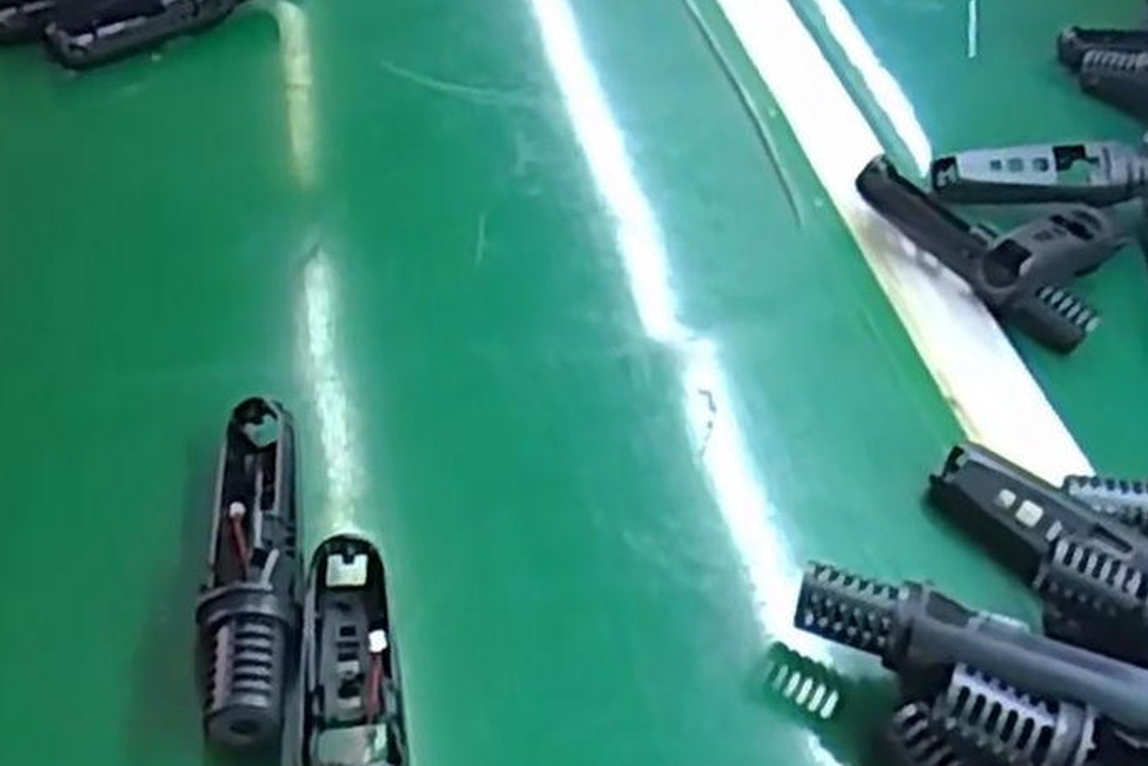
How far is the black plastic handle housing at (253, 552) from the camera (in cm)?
39.5
